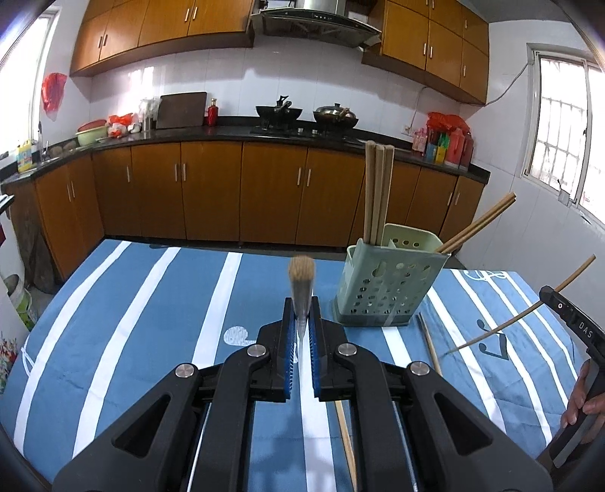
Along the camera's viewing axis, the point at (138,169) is 116.2 centimeters out.
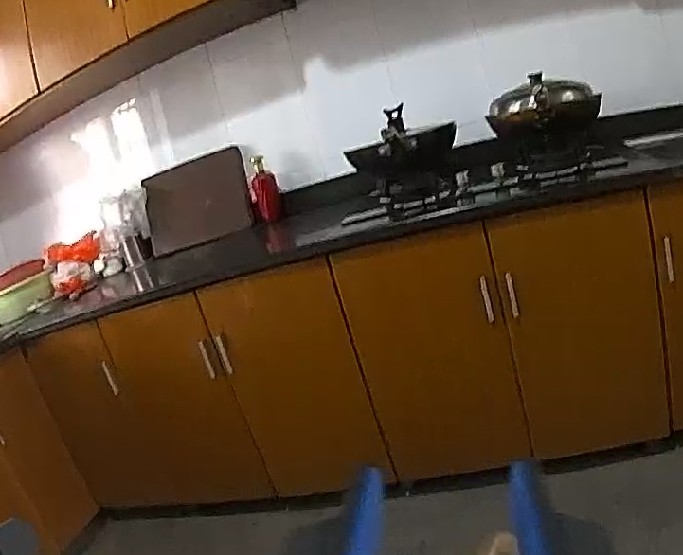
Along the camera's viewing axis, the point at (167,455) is 170.1 centimeters out.
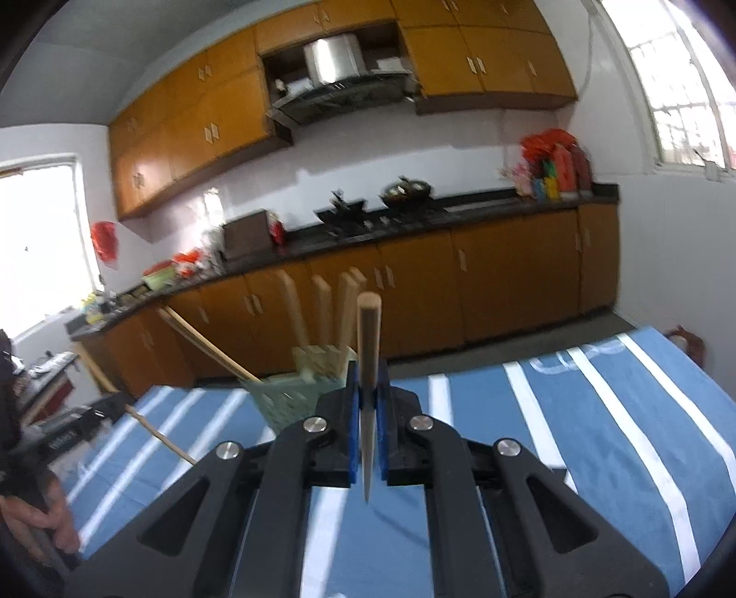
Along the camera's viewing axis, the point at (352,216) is 156.0 centimeters out.
